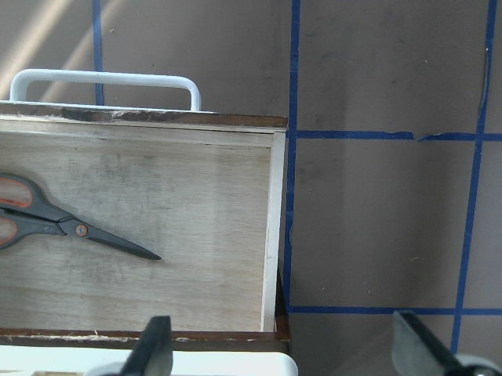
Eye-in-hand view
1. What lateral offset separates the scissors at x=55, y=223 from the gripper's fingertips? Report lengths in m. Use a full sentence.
The horizontal offset in the image from the tool tip to the scissors at x=55, y=223 is 0.205 m to the left.
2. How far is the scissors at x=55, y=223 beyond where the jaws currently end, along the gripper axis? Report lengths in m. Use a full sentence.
Along the tool axis, the scissors at x=55, y=223 sit beyond the tool tip by 0.191 m.
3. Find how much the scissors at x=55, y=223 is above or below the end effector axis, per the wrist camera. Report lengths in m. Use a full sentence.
In end-effector coordinates, the vertical delta from the gripper's pointing axis to the scissors at x=55, y=223 is 0.005 m up.
